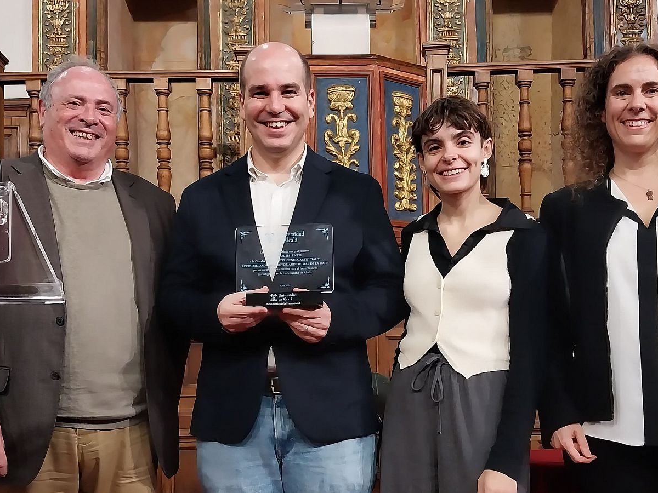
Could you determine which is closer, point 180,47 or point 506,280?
point 506,280

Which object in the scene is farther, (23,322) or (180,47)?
(180,47)

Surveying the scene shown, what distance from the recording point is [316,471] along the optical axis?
5.49 ft

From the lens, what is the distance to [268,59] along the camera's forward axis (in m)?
1.80

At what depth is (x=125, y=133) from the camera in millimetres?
4091

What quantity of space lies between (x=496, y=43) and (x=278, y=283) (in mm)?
5743

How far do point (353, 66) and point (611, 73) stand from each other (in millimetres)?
2227

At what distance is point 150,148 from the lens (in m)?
6.75

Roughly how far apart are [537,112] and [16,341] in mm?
5455

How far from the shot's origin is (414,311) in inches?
71.1

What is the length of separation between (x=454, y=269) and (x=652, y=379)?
483mm

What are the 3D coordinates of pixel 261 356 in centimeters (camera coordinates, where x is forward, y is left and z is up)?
(173, 15, -24)

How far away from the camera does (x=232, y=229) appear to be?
5.86 feet

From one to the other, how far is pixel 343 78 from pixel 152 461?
2483 mm

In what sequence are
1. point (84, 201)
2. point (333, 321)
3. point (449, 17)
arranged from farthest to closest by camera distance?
point (449, 17)
point (84, 201)
point (333, 321)

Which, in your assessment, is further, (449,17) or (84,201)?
(449,17)

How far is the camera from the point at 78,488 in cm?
199

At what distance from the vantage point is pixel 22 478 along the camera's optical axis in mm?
1914

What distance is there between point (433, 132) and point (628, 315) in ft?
1.97

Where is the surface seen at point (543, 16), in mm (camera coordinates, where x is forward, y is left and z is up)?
(6829, -1884, 2028)

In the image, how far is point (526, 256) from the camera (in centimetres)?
171

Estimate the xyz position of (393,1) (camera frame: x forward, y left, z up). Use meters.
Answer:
(3.65, -0.30, 1.15)

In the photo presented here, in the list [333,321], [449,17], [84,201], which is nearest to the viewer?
[333,321]
